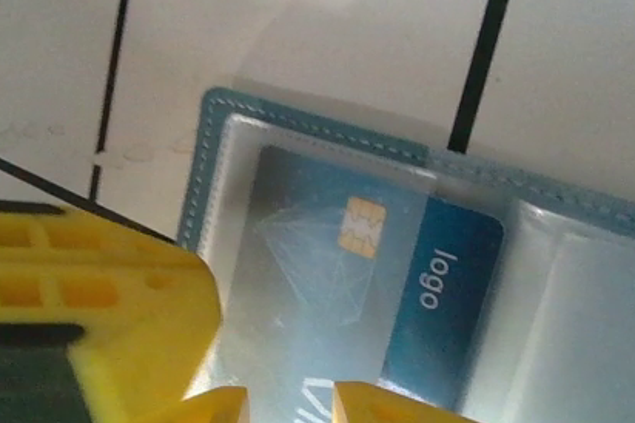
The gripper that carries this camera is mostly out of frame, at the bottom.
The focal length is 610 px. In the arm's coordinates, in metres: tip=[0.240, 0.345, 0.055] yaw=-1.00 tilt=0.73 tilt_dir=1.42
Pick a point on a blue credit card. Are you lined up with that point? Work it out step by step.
Blue credit card: pixel (362, 274)
Spot straight below the gripper: (382, 362)
Offset right in the image ~ -0.004 m
Offset up in the image ~ 0.017 m
Image right, in the arm's axes = (cos(yaw), sin(yaw)) = (cos(-1.00), sin(-1.00)) = (0.540, -0.841)
Image up, in the arm's axes = (-sin(yaw), cos(yaw)) = (0.841, 0.540)
Move = offset right * image right + offset up * image up = -0.004 * (0.540, -0.841) + 0.017 * (0.841, 0.540) = (0.012, 0.013) m
New position = tip + move = (0.240, 0.345) + (0.012, 0.013) = (0.252, 0.358) m
Distance to move = sqrt(0.012**2 + 0.013**2) = 0.018 m
Lined up (within 0.02 m)? 0.018 < 0.02, so yes
